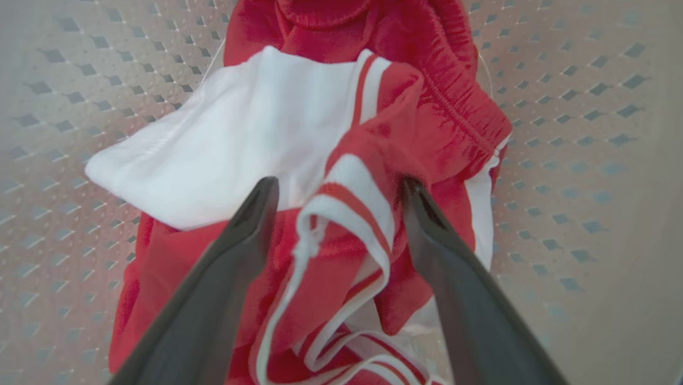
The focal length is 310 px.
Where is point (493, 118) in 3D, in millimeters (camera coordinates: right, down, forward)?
(74, -36, 148)

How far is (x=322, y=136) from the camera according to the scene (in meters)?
0.118

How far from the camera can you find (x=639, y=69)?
126mm

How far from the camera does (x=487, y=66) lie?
204 mm

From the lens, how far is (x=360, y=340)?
13.5 centimetres

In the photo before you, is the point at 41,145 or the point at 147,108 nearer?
the point at 41,145

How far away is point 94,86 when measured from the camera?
0.112 m

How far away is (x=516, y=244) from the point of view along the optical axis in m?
0.172

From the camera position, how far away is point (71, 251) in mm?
129

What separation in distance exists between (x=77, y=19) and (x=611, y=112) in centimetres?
22.0

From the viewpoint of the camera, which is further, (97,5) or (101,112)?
(101,112)

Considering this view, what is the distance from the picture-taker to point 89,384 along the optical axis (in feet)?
0.414

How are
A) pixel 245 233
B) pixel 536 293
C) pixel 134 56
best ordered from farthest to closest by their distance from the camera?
pixel 536 293 > pixel 134 56 > pixel 245 233

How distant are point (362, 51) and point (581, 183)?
0.122m

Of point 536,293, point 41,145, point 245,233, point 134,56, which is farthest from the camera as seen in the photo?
point 536,293

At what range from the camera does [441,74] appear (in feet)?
0.460

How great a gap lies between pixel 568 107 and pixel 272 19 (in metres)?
0.164

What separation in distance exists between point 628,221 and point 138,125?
218mm

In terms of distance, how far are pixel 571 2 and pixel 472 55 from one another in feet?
0.177

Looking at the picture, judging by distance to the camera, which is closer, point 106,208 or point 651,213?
point 651,213

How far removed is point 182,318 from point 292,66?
9.7 cm

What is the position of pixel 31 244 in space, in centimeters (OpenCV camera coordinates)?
(-12.0, 2.0, 11.1)

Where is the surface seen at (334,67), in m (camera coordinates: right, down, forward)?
(-0.003, -0.053, 0.126)
